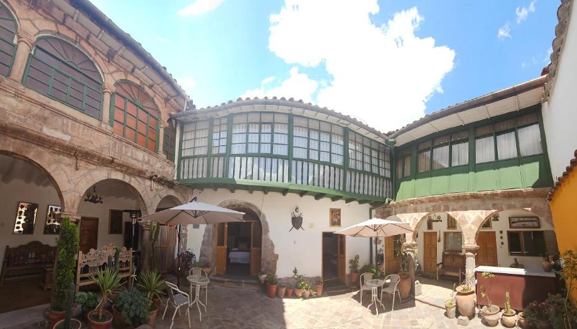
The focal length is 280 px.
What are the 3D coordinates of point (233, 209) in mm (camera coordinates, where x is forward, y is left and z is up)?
(10550, 2053, -1694)

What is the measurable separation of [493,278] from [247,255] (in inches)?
313

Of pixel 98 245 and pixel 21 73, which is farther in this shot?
pixel 98 245

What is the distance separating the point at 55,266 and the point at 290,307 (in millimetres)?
5695

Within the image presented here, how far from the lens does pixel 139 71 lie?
8.32m

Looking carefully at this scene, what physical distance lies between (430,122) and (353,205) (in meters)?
4.33

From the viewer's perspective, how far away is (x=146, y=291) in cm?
631

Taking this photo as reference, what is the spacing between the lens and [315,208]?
10592 mm

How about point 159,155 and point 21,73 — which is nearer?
point 21,73

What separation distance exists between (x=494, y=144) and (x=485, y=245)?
5125 mm

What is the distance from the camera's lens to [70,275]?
5.40 meters

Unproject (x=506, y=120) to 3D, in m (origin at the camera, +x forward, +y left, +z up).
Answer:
(8.53, -6.74, 1.35)

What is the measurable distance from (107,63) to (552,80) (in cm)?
1092

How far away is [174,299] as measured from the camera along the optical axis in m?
5.99

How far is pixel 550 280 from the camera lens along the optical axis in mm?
6713

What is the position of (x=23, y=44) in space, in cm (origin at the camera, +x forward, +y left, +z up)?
(563, 522, 237)

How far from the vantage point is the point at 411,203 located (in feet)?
33.7

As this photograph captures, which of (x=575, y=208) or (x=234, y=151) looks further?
(x=234, y=151)

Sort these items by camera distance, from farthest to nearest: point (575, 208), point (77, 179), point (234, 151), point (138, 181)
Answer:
point (234, 151) → point (138, 181) → point (77, 179) → point (575, 208)

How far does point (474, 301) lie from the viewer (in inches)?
292

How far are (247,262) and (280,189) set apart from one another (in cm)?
343

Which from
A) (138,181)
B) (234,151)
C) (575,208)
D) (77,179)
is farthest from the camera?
(234,151)

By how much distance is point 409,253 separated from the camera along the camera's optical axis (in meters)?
9.56
